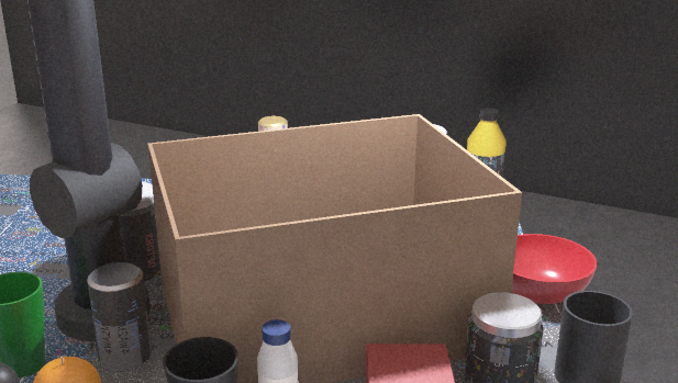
**How far apart are the mug located at (592, 344) and the can located at (120, 316) in real space, point to point?**
547 mm

**camera to the can located at (120, 316) distance pls**
940 mm

**Which is the far one, pixel (85, 123) or pixel (489, 119)?**
pixel (489, 119)

